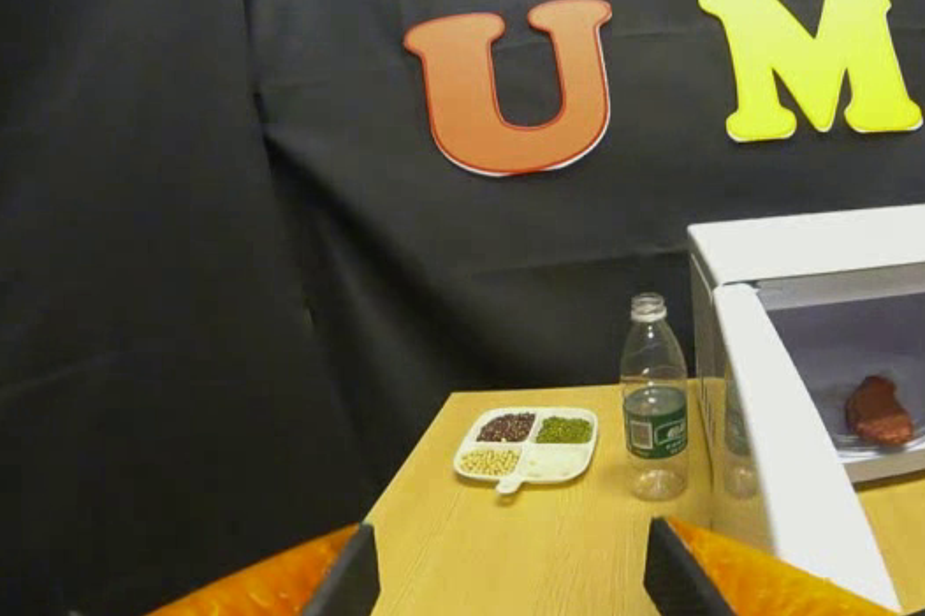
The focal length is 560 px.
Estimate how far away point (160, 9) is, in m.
0.57
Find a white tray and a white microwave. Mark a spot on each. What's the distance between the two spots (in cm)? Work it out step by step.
White tray: pixel (547, 463), depth ~ 56.0 cm
White microwave: pixel (797, 328), depth ~ 57.0 cm
Offset across the image ~ 32.0 cm
Depth offset = 57.0 - 56.0 = 1.0 cm
Distance = sqrt(offset across the image**2 + depth offset**2) = sqrt(32.0**2 + 1.0**2) = 32.0 cm
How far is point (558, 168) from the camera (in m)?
0.78
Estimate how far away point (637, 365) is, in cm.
46.8
